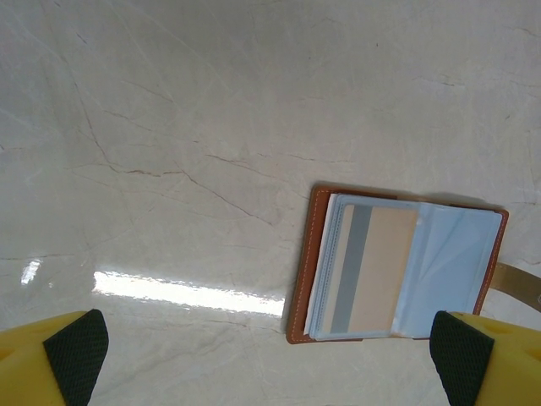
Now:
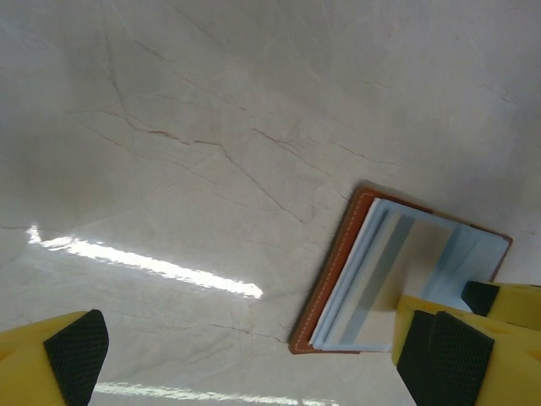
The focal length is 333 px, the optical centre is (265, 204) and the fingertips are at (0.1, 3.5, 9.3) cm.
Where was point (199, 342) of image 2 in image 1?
[203, 337]
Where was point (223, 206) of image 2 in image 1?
[198, 220]
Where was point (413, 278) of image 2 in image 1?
[391, 262]
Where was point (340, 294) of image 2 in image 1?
[321, 285]
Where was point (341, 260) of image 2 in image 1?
[313, 253]
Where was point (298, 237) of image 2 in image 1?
[271, 237]
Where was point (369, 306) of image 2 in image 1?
[352, 294]
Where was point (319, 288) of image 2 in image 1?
[300, 281]
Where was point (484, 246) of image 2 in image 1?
[471, 222]
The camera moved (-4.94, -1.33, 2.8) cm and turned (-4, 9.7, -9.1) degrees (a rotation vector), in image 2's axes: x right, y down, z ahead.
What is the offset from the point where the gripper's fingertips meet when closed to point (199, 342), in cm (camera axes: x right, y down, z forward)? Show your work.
Match in image 1: (203, 337)
Lens distortion: small
With the camera's turn undone = (203, 337) rotated by (4, -9.7, 9.1) degrees = (125, 301)
Disparity in x = 125 - 199 = -74 px
Pixels from centre = 125 - 265 = -140 px
Depth = (focal length · move right - pixels from centre · move ahead) / disparity = (333 · (-4.94) - (-140) · 2.8) / (-74) = (-1645.02 - (-392)) / (-74) = -1253.02 / (-74) = 16.9 cm
Right of the camera = (x - centre x) · depth / focal length = (199 - 265) · 16.9 / 333 = -3.3 cm
Down from the camera = (y - centre y) · depth / focal length = (342 - 204) · 16.9 / 333 = 7.0 cm
Offset = (right, down, depth) - fingertips = (-3.3, 7.0, 16.9) - (0.1, 3.5, 9.3) = (-3.4, 3.5, 7.6) cm
Would closing now pinch that exact spot? no
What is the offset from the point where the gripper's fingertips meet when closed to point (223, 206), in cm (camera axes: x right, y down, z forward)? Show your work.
Match in image 1: (198, 220)
Lens distortion: small
With the camera's turn undone = (198, 220) rotated by (4, -9.7, 9.1) degrees = (137, 181)
Disparity in x = 137 - 223 = -86 px
Pixels from centre = 137 - 265 = -128 px
Depth = (focal length · move right - pixels from centre · move ahead) / disparity = (333 · (-4.94) - (-128) · 2.8) / (-86) = (-1645.02 - (-358.4)) / (-86) = -1286.62 / (-86) = 15.0 cm
Right of the camera = (x - centre x) · depth / focal length = (223 - 265) · 15.0 / 333 = -1.9 cm
Down from the camera = (y - centre y) · depth / focal length = (206 - 204) · 15.0 / 333 = 0.1 cm
Offset = (right, down, depth) - fingertips = (-1.9, 0.1, 15.0) - (0.1, 3.5, 9.3) = (-2.0, -3.4, 5.7) cm
Would closing now pinch that exact spot? no
